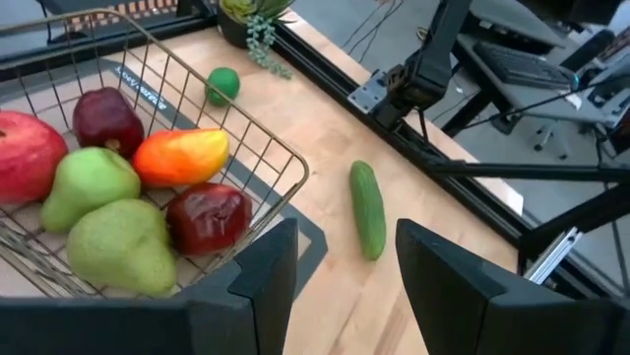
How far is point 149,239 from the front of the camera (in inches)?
10.88

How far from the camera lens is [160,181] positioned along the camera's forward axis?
0.34 metres

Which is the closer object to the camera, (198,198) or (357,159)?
(198,198)

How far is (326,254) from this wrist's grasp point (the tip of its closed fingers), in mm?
321

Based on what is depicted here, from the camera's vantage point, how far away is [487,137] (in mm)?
2709

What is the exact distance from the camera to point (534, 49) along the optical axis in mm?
1175

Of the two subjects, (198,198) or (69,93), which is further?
(69,93)

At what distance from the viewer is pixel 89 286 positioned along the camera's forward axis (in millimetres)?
291

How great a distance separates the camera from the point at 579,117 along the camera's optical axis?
1019mm

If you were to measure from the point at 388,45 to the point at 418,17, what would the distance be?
2.893 feet

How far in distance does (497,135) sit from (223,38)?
285.2cm

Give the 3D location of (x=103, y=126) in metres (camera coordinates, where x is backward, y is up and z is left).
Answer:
(-0.329, 0.056, 0.223)

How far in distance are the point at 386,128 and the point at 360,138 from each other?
0.192 ft

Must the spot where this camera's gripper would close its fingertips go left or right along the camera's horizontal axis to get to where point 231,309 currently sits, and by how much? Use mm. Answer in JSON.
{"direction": "left", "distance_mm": 24}

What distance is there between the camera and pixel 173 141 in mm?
324

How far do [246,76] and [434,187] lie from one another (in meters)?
0.40

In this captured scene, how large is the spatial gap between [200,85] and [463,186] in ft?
1.66

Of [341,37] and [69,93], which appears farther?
[341,37]

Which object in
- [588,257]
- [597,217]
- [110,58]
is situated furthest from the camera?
[588,257]

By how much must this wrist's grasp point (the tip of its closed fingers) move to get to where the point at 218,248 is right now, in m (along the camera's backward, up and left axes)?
(-0.200, -0.047, 0.107)

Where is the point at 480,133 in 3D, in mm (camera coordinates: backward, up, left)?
(-2704, 400, -1393)

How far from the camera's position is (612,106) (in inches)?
104.55

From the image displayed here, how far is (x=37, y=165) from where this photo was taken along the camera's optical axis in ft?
0.91

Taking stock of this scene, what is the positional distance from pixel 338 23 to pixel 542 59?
1.94m

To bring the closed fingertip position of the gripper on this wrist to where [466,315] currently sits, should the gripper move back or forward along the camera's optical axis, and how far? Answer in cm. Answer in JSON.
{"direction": "back", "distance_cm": 4.4}

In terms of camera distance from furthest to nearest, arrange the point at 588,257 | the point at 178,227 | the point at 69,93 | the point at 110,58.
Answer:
the point at 588,257 → the point at 110,58 → the point at 69,93 → the point at 178,227

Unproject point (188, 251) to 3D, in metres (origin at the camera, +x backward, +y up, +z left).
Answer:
(-0.305, -0.068, 0.124)
